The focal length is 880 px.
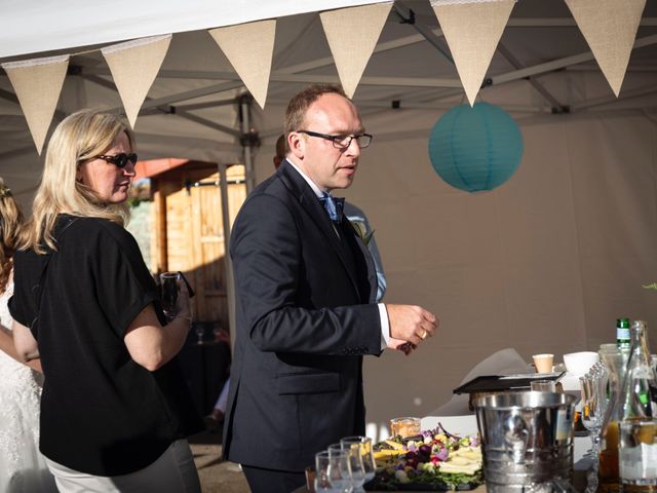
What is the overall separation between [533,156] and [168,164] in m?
5.16

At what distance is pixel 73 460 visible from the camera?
6.34 ft

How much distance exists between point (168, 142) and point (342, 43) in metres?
2.82

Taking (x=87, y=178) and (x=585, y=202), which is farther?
(x=585, y=202)

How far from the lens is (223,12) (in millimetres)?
2494

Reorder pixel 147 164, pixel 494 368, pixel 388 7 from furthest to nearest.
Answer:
pixel 147 164
pixel 494 368
pixel 388 7

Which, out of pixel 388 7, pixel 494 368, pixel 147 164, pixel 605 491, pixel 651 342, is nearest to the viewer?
pixel 605 491

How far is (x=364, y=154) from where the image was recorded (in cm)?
552

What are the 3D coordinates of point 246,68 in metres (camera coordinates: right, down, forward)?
(-0.24, -0.52, 2.59)

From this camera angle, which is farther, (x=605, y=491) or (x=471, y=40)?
(x=471, y=40)

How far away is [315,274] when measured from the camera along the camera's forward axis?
192cm

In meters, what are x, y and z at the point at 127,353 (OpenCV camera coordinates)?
(-0.44, 0.24, 1.95)

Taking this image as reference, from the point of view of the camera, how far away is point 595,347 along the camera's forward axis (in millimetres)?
5191

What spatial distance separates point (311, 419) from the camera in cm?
187

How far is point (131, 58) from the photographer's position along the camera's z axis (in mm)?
2691

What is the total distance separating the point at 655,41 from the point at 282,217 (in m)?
2.88

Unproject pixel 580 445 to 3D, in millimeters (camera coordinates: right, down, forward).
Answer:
(543, 428, 1906)

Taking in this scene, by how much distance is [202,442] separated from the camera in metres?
6.82

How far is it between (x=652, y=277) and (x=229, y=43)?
11.4 feet

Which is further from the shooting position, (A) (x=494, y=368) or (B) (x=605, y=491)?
(A) (x=494, y=368)

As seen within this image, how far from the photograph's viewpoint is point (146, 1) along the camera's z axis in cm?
257

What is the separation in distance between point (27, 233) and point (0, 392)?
1025 millimetres

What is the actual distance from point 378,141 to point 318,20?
49.0 inches
